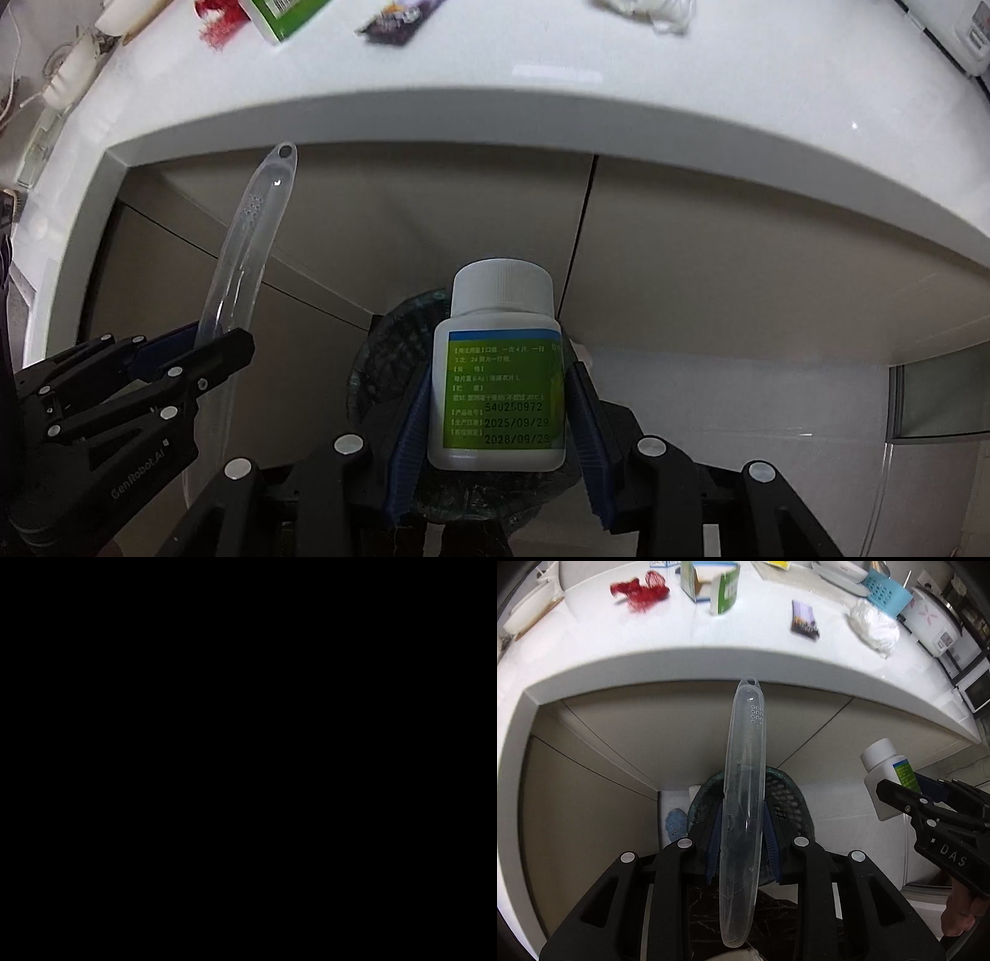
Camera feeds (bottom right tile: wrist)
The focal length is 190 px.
depth of the point at [754, 763]
1. 11.7 inches
2. 5.2 inches
3. 3.5 inches
4. 7.8 inches
Answer: 2
depth of the point at [808, 701]
1. 8.9 inches
2. 2.1 inches
3. 5.5 inches
4. 3.4 inches
Answer: 1
depth of the point at [601, 795]
1. 9.1 inches
2. 12.8 inches
3. 18.1 inches
Answer: 2
depth of the point at [627, 713]
1. 18.1 inches
2. 8.4 inches
Answer: 2
depth of the point at [871, 819]
1. 58.4 inches
2. 26.9 inches
3. 86.0 inches
4. 39.7 inches
Answer: 4
depth of the point at [828, 680]
1. 1.2 inches
2. 6.2 inches
3. 3.5 inches
4. 2.0 inches
Answer: 2
What is the distance between the camera and the point at [885, 656]?
1. 4.2 inches
2. 10.7 inches
3. 2.6 inches
4. 6.7 inches
Answer: 4
how far between the point at [627, 713] and the point at [601, 795]
1. 32.8 inches
2. 17.4 inches
3. 62.0 inches
4. 9.2 inches
Answer: 4
